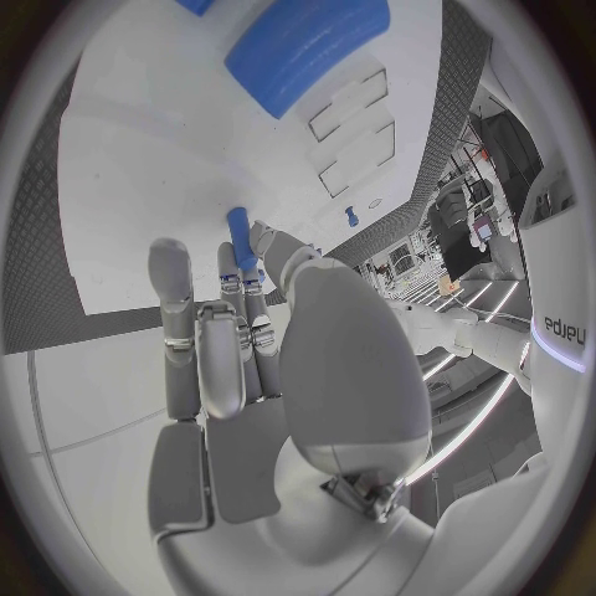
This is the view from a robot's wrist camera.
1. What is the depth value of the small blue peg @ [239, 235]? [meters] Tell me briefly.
The distance from the camera to the small blue peg @ [239, 235] is 0.121 m.
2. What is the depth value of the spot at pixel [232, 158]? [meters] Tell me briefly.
The distance from the camera to the spot at pixel [232, 158] is 0.090 m.
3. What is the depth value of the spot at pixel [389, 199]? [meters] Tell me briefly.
The distance from the camera to the spot at pixel [389, 199] is 0.226 m.
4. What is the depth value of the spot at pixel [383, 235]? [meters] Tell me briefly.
The distance from the camera to the spot at pixel [383, 235] is 0.436 m.
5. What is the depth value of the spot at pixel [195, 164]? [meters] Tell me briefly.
The distance from the camera to the spot at pixel [195, 164] is 0.080 m.
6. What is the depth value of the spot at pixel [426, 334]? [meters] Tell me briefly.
The distance from the camera to the spot at pixel [426, 334] is 0.331 m.
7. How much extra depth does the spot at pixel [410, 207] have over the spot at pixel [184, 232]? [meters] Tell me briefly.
Depth-wise, the spot at pixel [410, 207] exceeds the spot at pixel [184, 232] by 0.192 m.
